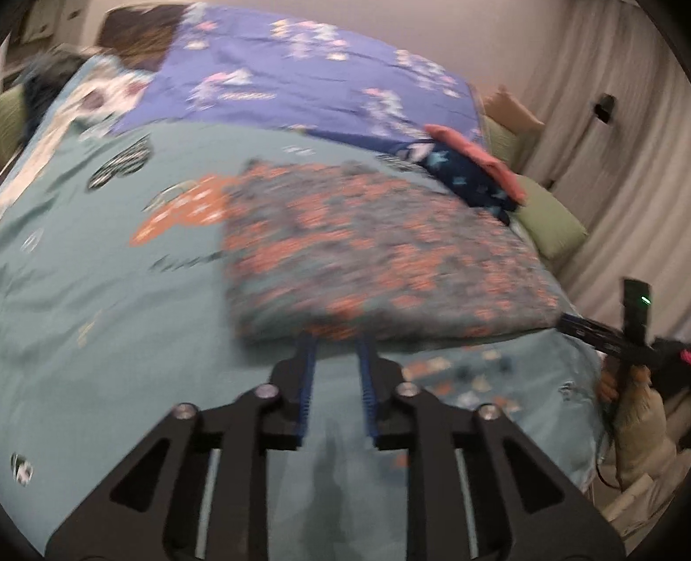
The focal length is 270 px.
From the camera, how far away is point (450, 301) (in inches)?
8.48

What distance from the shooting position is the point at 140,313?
164mm

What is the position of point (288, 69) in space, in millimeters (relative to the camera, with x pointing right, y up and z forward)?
(-204, 780, 766)

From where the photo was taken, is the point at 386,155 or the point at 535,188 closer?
the point at 386,155

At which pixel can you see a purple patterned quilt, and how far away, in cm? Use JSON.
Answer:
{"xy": [304, 78], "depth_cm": 77.3}

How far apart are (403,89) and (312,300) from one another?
1170 mm

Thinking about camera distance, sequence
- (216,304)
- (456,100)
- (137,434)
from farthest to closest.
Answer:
(456,100)
(216,304)
(137,434)

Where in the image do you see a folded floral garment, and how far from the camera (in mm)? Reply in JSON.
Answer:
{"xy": [374, 249], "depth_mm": 241}

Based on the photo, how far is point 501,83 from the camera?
1.13 m

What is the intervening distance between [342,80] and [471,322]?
1010 mm

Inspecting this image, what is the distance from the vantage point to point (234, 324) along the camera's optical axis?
0.539 feet

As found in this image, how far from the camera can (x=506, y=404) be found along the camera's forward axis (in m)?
0.18

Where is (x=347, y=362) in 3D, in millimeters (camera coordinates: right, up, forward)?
(1, -50, 160)

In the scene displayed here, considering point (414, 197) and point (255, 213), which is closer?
point (255, 213)

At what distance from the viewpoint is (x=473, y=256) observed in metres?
0.30

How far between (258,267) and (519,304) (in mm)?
267

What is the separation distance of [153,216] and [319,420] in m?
0.29

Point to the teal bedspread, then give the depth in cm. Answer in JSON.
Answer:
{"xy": [106, 302], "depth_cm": 16.9}

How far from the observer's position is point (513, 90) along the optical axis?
1160 mm

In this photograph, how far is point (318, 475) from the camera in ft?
0.36
